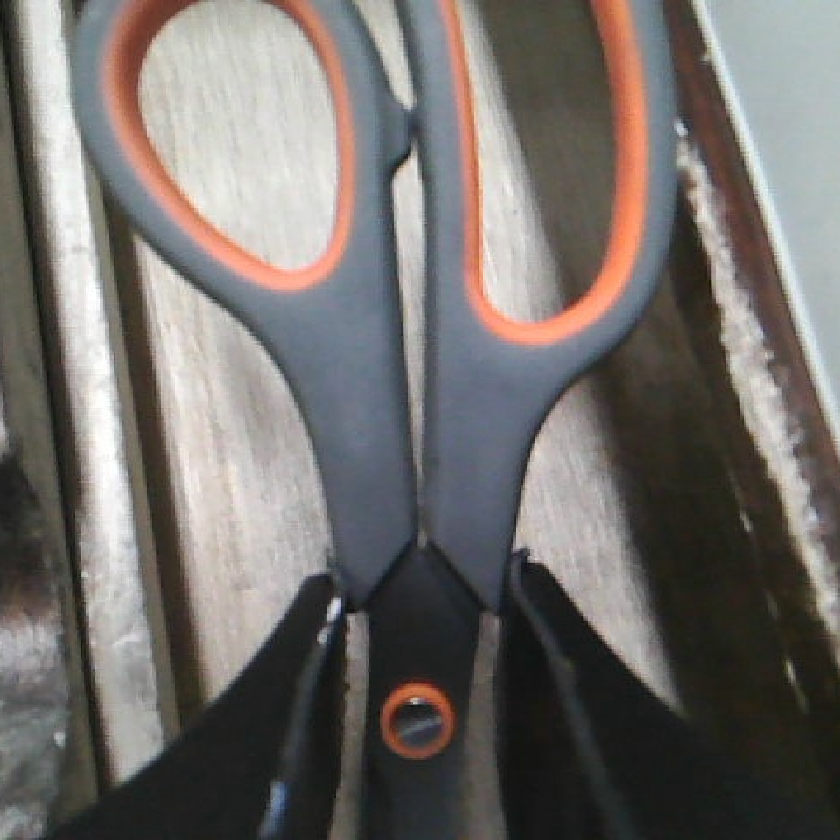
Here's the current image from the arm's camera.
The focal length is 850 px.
**In its own camera frame, must the tool tip rise or drop to point straight at the small scissors at (387, 350)? Tell me briefly.**
It's up.

**From the camera, how far is the small scissors at (387, 350), in inches? Tell me briefly.**
Its depth is about 3.8 inches.

